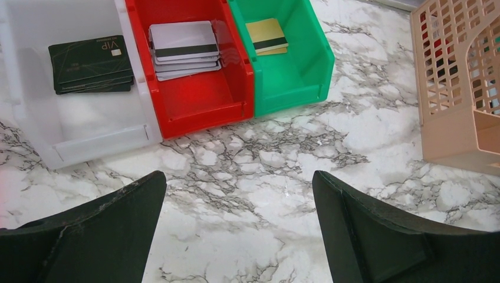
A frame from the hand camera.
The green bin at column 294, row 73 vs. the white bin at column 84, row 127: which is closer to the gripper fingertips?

The white bin

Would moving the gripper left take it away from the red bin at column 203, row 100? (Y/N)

N

